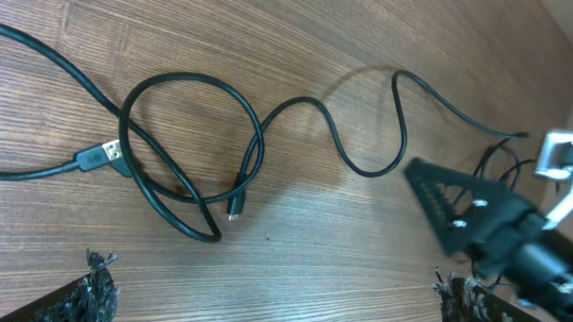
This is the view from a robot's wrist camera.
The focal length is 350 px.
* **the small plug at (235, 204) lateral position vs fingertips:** 4.4 centimetres to the left.
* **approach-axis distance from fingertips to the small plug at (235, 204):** 19.8 centimetres.
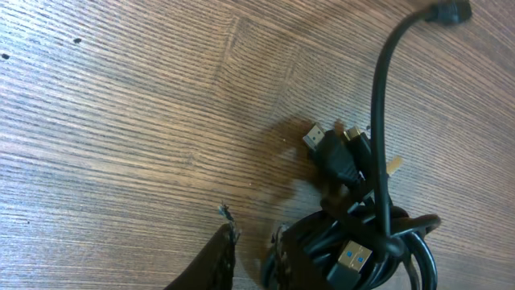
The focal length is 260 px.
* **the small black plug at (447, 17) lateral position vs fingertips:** 12.4 centimetres to the right.
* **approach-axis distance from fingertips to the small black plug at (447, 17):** 11.8 centimetres.
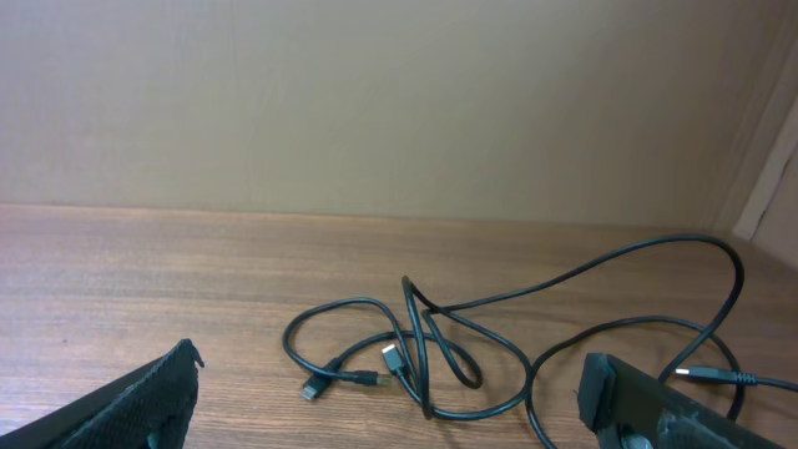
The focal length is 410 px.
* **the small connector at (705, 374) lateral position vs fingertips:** 26.3 centimetres to the right.
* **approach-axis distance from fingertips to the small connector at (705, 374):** 18.7 centimetres.
